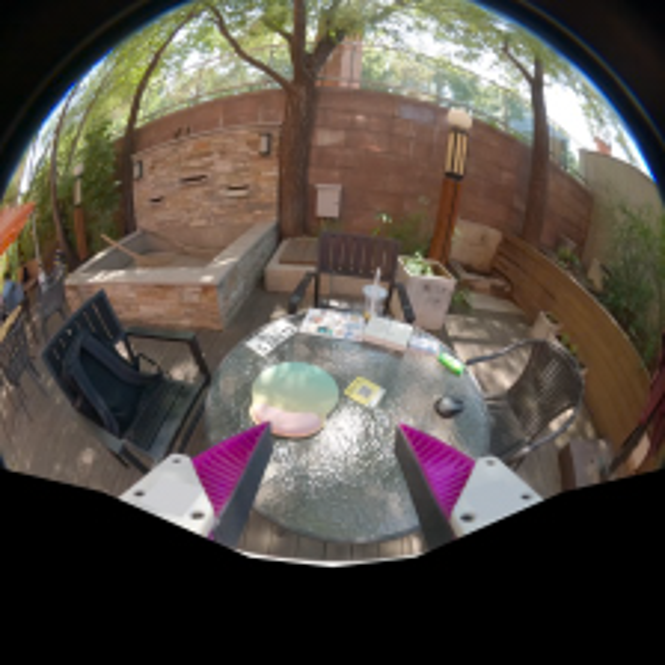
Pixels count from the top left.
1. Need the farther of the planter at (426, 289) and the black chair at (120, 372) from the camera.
planter
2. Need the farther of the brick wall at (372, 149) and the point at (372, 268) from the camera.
brick wall at (372, 149)
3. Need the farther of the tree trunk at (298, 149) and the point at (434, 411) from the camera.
tree trunk at (298, 149)
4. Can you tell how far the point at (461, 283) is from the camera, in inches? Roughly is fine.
116
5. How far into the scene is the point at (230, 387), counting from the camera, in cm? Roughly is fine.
64
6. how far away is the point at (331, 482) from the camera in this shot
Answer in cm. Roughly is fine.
47
